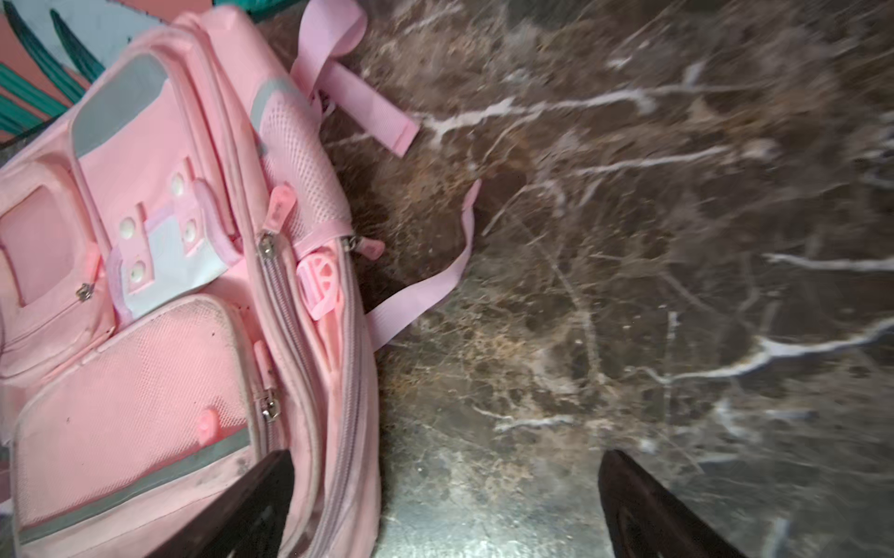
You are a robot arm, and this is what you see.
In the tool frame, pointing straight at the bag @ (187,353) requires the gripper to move down.
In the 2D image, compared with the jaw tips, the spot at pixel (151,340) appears higher.
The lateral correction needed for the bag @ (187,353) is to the left.
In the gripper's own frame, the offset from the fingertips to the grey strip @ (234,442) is 12 cm left, 6 cm down and 6 cm forward.
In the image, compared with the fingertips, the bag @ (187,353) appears higher.
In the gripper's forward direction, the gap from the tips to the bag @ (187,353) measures 10 cm.
